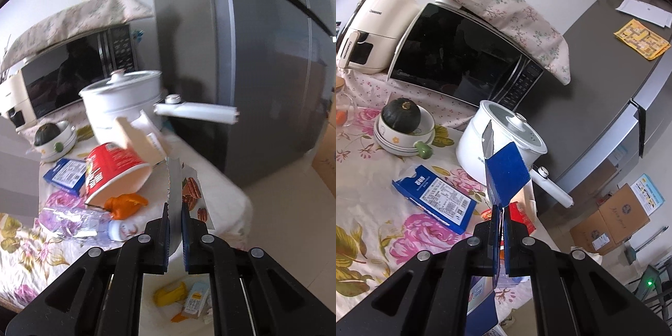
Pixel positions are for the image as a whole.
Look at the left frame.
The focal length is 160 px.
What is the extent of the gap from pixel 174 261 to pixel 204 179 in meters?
0.167

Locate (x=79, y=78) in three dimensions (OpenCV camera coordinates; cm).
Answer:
(-32.9, -32.3, 44.9)

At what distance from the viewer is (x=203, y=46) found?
1.149 feet

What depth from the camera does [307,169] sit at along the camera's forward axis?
0.661 metres

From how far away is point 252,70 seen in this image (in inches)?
11.76

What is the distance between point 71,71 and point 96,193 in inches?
19.09

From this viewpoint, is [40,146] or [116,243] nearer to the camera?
[116,243]

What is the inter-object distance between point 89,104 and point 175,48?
1.420 feet

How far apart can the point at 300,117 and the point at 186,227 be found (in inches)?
28.46

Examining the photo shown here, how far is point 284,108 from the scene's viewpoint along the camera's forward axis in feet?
1.370

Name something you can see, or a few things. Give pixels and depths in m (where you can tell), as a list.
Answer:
- white bin (177, 297): 0.343 m
- crushed clear bottle (78, 225)
- grey fridge (267, 90): 0.350 m
- orange scrap (125, 204): 0.252 m
- tipped red noodle cup (112, 176): 0.247 m
- torn snack wrapper (176, 181): 0.119 m

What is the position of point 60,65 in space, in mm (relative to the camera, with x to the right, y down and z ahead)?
(-392, -364, 385)

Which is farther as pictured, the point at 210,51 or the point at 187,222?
the point at 210,51

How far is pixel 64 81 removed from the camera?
0.429 metres

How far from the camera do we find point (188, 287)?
1.219 ft

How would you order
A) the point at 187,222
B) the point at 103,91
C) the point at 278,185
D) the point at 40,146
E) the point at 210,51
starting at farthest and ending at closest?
the point at 278,185, the point at 40,146, the point at 210,51, the point at 103,91, the point at 187,222

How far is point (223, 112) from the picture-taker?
32.5 centimetres

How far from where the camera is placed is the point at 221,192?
0.278 metres
